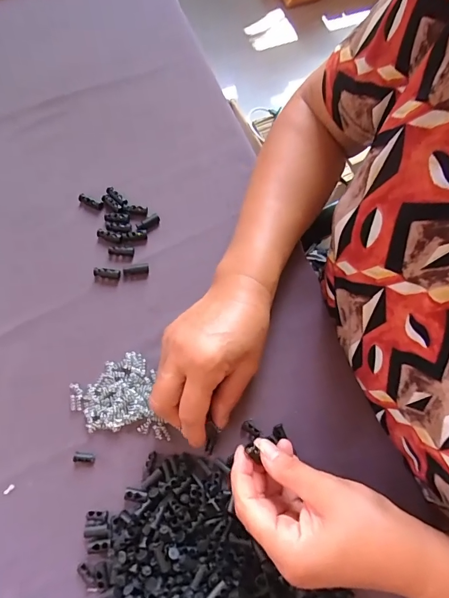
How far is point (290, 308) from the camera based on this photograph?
1.188 ft

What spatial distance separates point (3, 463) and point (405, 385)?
32.6 cm

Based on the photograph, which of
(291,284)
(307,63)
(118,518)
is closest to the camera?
(118,518)

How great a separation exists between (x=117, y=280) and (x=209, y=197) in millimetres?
133

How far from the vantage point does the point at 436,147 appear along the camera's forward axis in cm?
22.5

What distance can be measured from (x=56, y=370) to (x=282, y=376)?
204 millimetres

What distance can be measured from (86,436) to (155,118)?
13.42 inches

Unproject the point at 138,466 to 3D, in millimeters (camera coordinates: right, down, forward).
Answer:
(-72, 140, 317)

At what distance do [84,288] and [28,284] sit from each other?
5.2cm

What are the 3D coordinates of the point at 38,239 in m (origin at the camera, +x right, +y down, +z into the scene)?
(-0.187, -0.060, 0.382)

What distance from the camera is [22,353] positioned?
345 millimetres

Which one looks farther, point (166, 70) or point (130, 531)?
point (166, 70)

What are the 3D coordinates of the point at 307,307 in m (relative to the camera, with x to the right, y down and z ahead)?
(0.081, 0.009, 0.371)

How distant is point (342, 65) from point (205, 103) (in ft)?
0.615

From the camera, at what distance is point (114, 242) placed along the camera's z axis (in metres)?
0.382

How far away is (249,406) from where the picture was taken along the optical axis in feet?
1.097

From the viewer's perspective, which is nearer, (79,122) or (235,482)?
(235,482)

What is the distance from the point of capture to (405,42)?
0.250 meters

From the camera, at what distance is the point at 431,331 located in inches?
9.88

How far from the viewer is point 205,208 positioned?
0.407m

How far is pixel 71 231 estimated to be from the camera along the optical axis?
389 mm

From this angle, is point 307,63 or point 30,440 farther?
point 307,63

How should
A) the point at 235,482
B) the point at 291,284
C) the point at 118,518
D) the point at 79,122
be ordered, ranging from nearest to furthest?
the point at 235,482 → the point at 118,518 → the point at 291,284 → the point at 79,122
